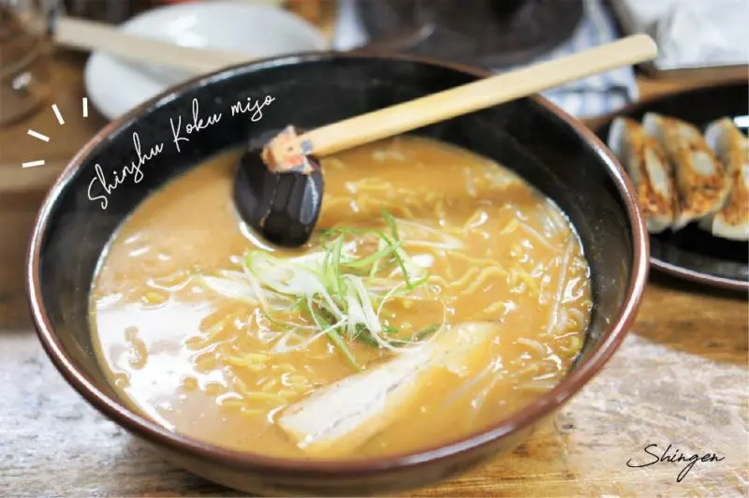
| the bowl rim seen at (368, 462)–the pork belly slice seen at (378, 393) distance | 5.7 cm. |
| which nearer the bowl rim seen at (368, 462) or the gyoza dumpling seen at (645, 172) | The bowl rim. |
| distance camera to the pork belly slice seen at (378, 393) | 43.5 cm. |
